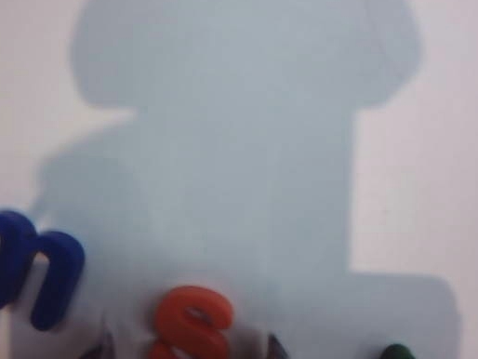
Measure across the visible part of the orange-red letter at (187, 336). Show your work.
Physical size ≈ 1.7 cm
Edge pixels: (157, 331), (227, 343)
Size in the image = √((227 − 157)² + (343 − 331)²) = 71 px
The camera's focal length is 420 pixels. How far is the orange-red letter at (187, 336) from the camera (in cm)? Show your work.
Distance from the camera = focal length × physical size ÷ size in the image = 420 × 1.7 ÷ 71 = 10.1 cm
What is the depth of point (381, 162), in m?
0.10
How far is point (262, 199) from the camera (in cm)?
10.3
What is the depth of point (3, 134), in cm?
10.6
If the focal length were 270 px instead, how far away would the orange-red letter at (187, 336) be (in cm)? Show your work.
Distance from the camera = focal length × physical size ÷ size in the image = 270 × 1.7 ÷ 71 = 6.5 cm
